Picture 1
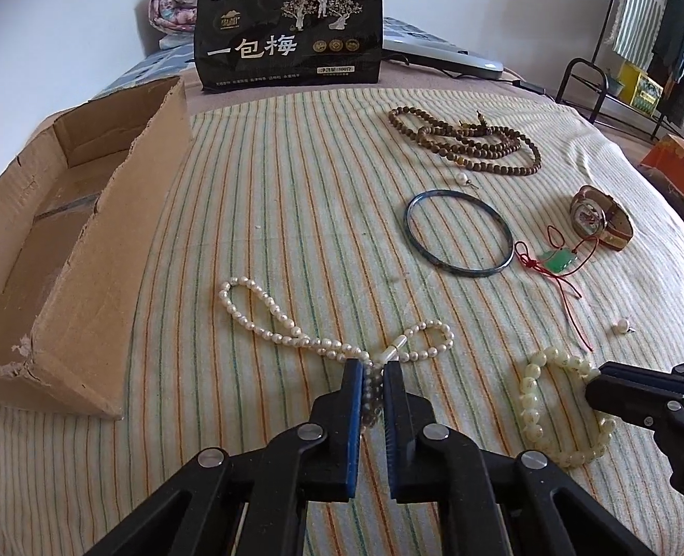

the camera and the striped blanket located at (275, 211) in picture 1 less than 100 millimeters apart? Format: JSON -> {"result": false}
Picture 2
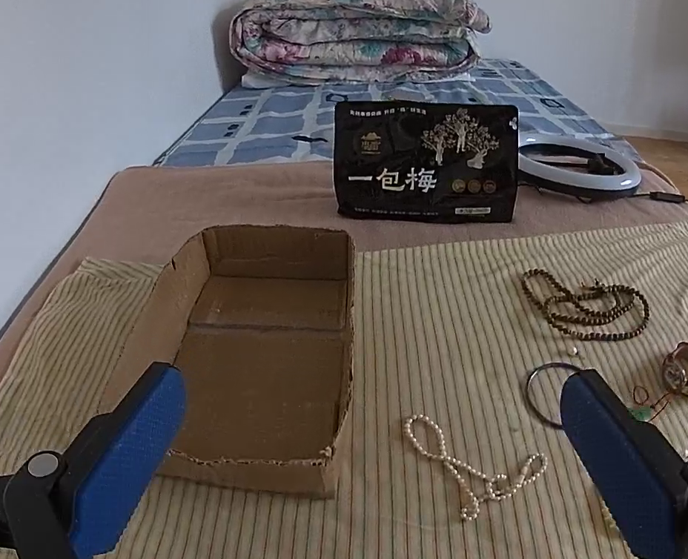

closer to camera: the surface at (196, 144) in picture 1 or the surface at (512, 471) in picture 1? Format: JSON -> {"result": "surface at (512, 471) in picture 1"}
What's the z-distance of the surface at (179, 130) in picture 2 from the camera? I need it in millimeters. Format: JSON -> {"result_mm": 978}
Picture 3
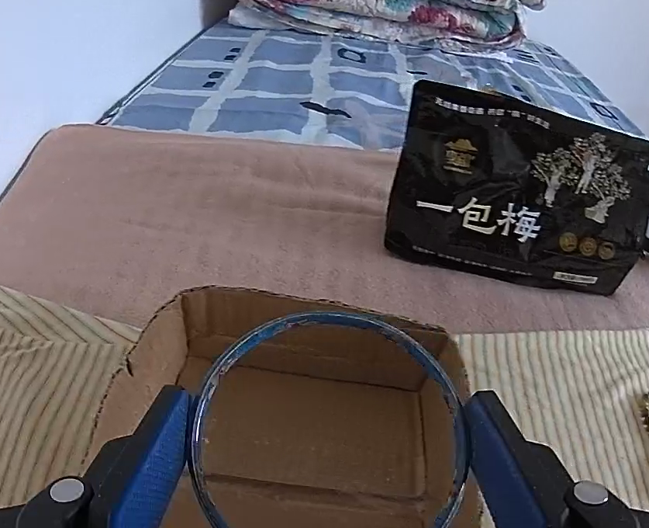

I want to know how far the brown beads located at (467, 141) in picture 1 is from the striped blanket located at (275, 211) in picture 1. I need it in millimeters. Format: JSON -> {"result_mm": 173}
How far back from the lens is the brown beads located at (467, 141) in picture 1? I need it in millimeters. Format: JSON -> {"result_mm": 240}
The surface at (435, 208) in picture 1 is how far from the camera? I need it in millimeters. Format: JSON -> {"result_mm": 190}
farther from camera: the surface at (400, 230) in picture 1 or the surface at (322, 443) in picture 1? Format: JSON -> {"result": "surface at (400, 230) in picture 1"}
